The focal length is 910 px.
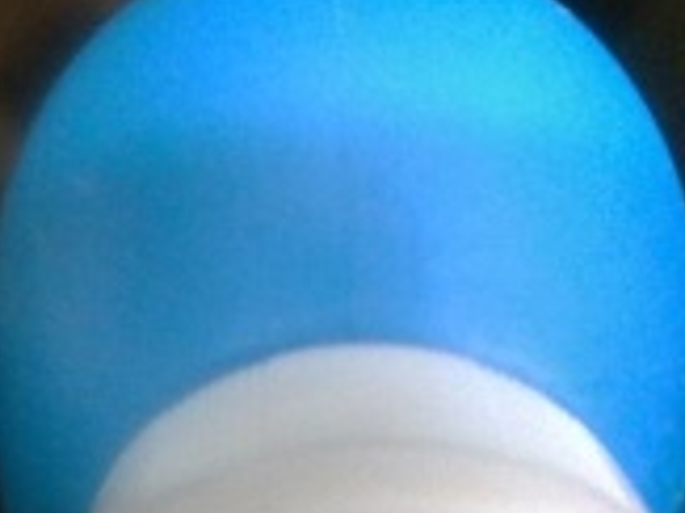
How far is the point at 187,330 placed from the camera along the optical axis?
0.068 metres

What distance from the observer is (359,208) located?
0.224ft

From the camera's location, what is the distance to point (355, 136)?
0.226 ft

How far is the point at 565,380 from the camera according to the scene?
0.073 metres

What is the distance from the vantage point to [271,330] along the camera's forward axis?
0.222 feet

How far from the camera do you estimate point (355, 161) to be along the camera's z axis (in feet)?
0.225

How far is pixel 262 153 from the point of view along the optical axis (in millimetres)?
68

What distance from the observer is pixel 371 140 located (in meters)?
0.069
